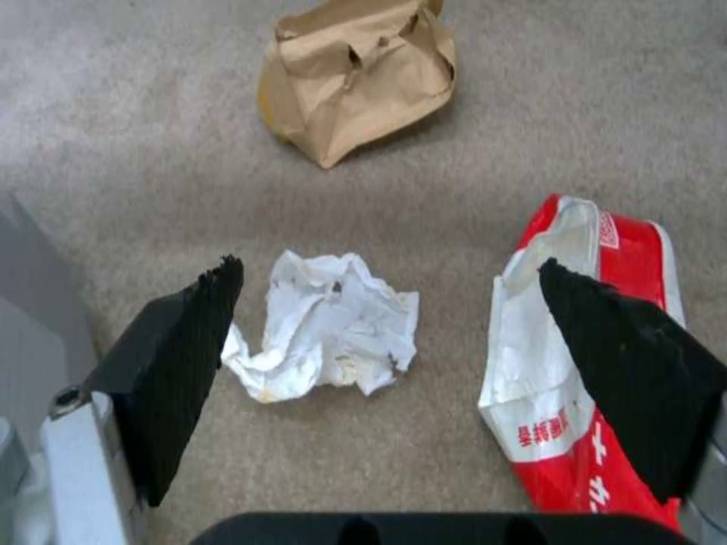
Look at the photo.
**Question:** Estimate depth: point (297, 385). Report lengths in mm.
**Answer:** approximately 221 millimeters

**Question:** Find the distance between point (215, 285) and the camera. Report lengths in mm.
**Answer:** approximately 106 millimeters

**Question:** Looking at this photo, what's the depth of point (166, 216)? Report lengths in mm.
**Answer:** approximately 323 millimeters

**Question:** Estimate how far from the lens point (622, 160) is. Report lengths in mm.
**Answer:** approximately 268 millimeters

